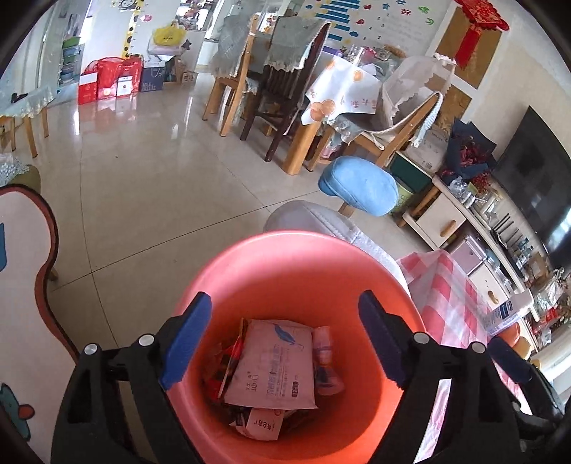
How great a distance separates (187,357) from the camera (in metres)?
0.07

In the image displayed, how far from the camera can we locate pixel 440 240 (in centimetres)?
120.0

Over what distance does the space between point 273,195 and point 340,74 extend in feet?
2.45

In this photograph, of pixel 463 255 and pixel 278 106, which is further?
pixel 278 106

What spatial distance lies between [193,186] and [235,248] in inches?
36.96

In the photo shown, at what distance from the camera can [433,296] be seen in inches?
11.91

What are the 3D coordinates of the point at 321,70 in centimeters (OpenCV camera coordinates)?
(17.0, -83.0, 86.2)

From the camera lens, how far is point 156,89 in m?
1.84

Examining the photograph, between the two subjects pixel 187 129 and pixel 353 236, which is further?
pixel 187 129

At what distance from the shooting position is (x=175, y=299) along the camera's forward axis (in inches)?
23.56

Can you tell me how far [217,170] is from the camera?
1114 millimetres

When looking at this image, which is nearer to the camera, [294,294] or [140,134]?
[294,294]

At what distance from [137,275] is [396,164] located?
1.59 m

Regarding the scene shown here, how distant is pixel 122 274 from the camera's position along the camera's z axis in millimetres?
564

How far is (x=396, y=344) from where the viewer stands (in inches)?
2.65

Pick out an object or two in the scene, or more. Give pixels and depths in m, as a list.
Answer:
- smaller white packet [262, 423]: 0.175 m
- flat white packet [273, 368]: 0.212 m
- pink bucket [296, 271]: 0.214 m
- small pink bottle [327, 361]: 0.234 m

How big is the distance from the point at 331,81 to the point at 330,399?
1212 millimetres

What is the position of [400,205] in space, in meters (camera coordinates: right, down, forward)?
(0.798, -0.220, 1.399)
